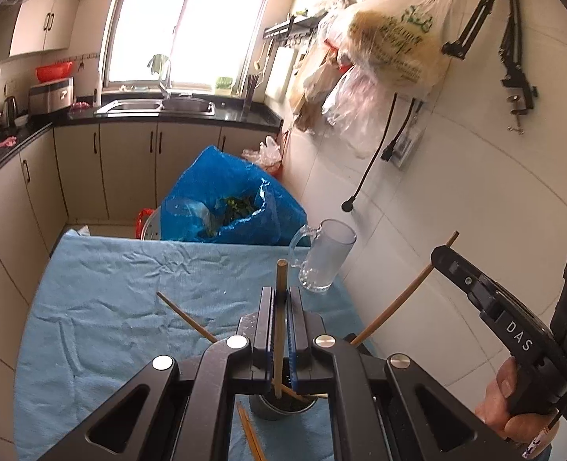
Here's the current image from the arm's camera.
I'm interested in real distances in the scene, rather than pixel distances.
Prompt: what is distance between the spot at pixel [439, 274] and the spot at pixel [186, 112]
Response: That's roughly 140.9 cm.

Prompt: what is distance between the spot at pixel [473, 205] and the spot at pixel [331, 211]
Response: That's roughly 51.9 cm.

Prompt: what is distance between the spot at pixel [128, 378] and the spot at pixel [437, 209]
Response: That's roughly 66.2 cm.

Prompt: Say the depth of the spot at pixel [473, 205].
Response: Roughly 35.9 cm from the viewpoint.

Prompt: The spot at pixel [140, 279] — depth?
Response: 41.7 cm or so.

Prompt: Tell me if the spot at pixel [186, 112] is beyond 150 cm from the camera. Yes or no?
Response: no

